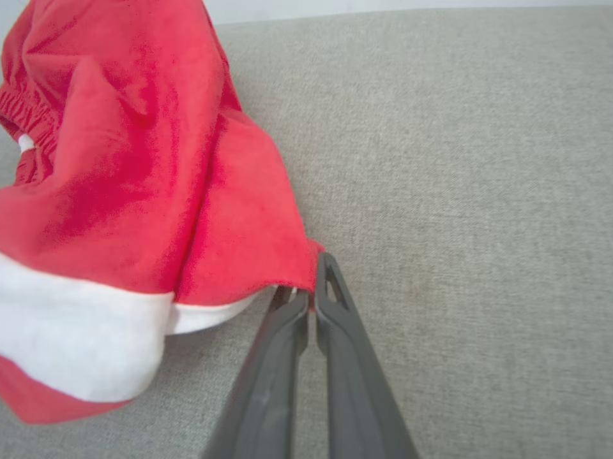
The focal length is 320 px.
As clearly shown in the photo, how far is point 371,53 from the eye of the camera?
0.747 feet

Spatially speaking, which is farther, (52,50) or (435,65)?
(435,65)

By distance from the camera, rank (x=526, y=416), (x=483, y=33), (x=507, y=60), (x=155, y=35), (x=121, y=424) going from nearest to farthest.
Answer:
(x=526, y=416) → (x=121, y=424) → (x=155, y=35) → (x=507, y=60) → (x=483, y=33)

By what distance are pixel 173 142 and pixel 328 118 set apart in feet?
0.304

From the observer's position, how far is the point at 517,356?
11.2cm

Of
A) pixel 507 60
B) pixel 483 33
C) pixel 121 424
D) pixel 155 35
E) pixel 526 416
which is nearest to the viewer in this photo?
pixel 526 416

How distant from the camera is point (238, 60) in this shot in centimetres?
25.1

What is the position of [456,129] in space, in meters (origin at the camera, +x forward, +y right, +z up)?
(0.170, 0.084, 0.056)

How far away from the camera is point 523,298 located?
120 mm

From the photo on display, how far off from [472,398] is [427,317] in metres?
0.032

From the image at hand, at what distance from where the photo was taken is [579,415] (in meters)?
0.101

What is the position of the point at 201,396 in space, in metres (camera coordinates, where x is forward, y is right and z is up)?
(0.127, -0.042, -0.067)

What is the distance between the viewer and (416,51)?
221mm

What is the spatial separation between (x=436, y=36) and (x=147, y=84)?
21.0 centimetres

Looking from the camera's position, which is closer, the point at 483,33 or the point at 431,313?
the point at 431,313

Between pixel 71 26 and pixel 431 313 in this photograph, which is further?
pixel 71 26

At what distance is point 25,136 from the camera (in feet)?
0.606

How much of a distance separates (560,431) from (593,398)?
0.018m

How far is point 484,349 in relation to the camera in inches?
4.53

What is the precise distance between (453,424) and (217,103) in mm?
163

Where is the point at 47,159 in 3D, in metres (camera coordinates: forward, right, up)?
(0.173, -0.141, 0.039)

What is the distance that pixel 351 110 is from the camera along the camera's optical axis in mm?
192

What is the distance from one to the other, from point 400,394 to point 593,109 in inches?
7.42
